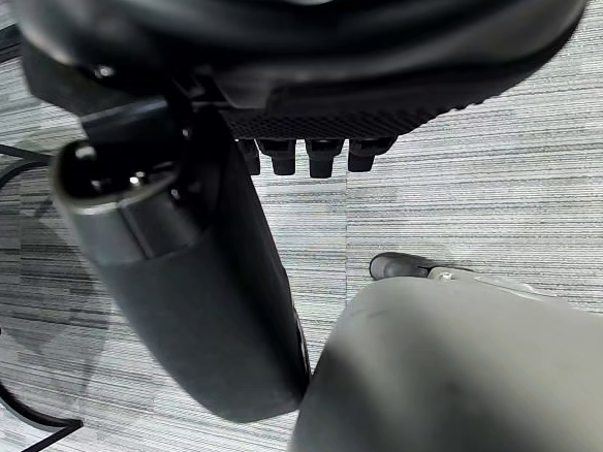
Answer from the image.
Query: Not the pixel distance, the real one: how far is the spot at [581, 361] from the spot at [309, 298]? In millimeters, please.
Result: 554 mm
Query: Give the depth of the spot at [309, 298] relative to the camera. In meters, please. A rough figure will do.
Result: 0.63 m
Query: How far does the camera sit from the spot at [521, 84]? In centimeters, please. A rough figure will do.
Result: 53 cm
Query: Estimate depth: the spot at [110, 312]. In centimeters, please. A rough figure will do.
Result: 78 cm
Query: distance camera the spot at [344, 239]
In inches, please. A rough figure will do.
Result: 24 in
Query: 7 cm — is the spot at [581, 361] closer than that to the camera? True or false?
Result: false
